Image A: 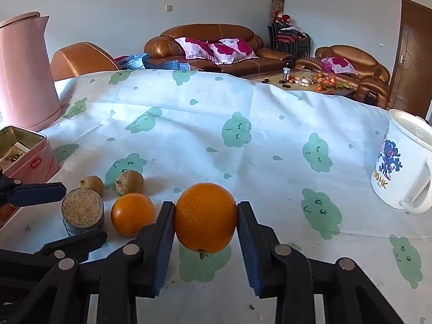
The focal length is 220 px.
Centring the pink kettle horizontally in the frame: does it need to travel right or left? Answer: right
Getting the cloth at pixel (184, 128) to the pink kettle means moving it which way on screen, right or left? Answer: left
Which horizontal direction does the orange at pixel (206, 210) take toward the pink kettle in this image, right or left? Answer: left
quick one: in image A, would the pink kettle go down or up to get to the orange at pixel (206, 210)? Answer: down
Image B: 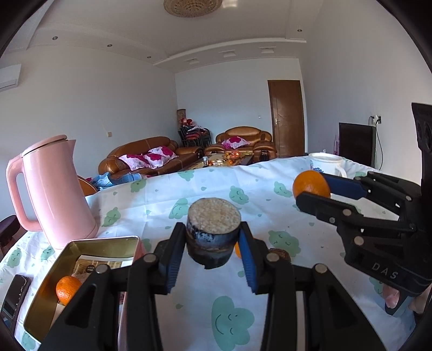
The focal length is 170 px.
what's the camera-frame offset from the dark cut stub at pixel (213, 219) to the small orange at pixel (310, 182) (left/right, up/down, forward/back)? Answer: right: 0.085 m, up: 0.025 m, forward: 0.020 m
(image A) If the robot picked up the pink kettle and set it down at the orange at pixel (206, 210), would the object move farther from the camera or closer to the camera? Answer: closer
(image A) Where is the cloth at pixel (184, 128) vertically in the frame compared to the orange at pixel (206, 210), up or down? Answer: up
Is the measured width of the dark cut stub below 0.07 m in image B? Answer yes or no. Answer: yes
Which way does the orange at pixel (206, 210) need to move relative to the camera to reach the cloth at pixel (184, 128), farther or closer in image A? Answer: farther
